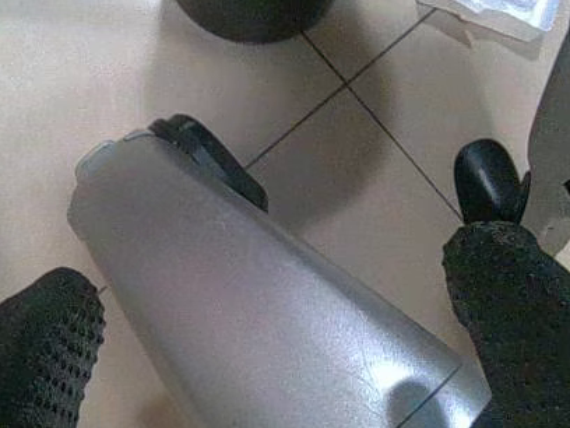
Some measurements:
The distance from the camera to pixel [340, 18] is 25.6 inches.
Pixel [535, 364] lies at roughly 3.0 inches from the camera.
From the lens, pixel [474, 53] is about 26.3 inches away.
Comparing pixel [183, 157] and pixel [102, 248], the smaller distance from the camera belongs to pixel [102, 248].
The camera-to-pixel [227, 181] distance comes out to 11.0 inches.
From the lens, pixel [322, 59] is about 25.2 inches away.
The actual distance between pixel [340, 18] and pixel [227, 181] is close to 16.9 inches.
